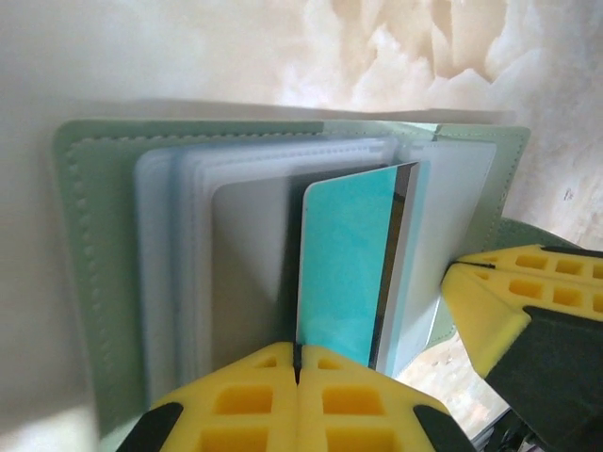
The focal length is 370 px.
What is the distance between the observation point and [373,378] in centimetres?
7.3

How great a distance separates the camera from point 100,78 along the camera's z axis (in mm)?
62

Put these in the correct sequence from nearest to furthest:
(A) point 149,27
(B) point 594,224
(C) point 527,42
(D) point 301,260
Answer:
(A) point 149,27 < (D) point 301,260 < (C) point 527,42 < (B) point 594,224

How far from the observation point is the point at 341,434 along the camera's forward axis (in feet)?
0.189

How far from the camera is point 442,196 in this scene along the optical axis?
0.129m

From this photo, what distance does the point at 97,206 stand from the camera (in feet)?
0.224

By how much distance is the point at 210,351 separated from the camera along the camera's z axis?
0.288 feet

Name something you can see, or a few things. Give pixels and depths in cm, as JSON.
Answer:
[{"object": "teal credit card", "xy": [344, 265], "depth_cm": 9.9}]

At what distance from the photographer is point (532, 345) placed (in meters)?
0.119

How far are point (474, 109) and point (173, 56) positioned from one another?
0.352ft

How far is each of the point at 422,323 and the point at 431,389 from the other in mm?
78

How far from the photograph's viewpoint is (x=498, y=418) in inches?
13.32

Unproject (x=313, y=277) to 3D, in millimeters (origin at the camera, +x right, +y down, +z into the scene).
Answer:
(4, 12, 93)

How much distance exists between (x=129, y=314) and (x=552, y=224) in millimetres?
245

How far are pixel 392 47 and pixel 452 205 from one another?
0.208ft

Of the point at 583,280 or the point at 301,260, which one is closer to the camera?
the point at 301,260

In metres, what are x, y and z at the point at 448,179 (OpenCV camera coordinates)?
(0.053, -0.017, 0.127)
